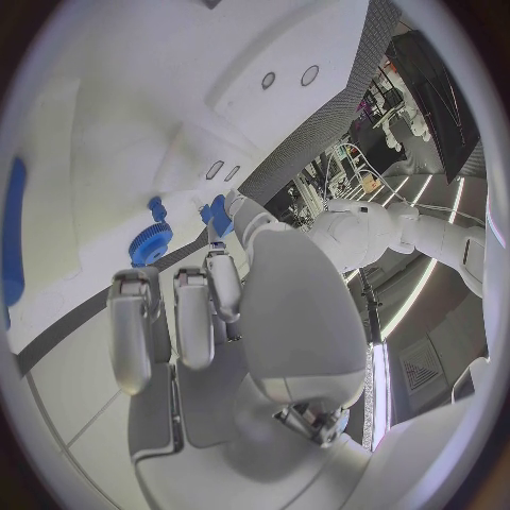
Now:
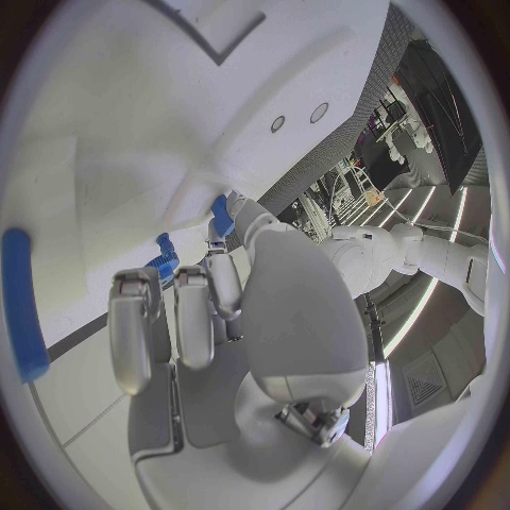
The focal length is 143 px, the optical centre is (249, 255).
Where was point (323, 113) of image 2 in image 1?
[314, 76]
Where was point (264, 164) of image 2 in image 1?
[256, 126]
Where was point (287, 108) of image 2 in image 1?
[277, 65]
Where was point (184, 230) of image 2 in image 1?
[176, 194]
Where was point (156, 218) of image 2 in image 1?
[148, 177]
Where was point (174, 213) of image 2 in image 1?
[166, 172]
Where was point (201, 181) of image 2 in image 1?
[193, 137]
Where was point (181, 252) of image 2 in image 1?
[174, 223]
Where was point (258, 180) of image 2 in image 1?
[251, 145]
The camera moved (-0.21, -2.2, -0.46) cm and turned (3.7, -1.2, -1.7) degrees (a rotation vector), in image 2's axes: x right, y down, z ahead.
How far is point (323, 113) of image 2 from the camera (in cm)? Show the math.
Same point in image 1: (314, 76)
Lens distortion: too large to triangulate
Depth by eye ≈ 10.1 cm
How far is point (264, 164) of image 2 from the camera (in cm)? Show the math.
Same point in image 1: (256, 126)
Lens distortion: too large to triangulate
Depth by eye ≈ 13.4 cm
